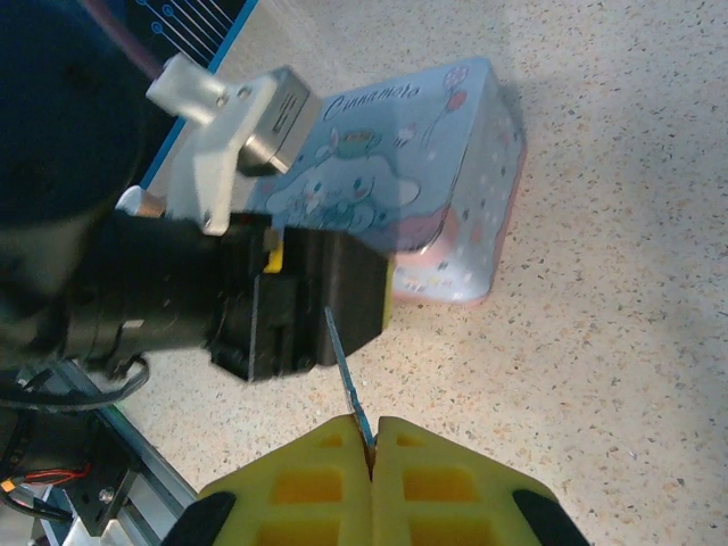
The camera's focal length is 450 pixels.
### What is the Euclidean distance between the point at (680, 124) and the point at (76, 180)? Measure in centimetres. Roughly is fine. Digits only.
29

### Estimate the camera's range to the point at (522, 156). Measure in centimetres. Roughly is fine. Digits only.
29

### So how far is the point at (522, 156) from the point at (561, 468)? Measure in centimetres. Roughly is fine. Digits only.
19

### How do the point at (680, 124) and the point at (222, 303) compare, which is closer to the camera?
point at (222, 303)

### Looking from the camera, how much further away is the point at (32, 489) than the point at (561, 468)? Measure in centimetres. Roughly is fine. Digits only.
26

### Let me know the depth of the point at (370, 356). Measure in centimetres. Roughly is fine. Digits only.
30

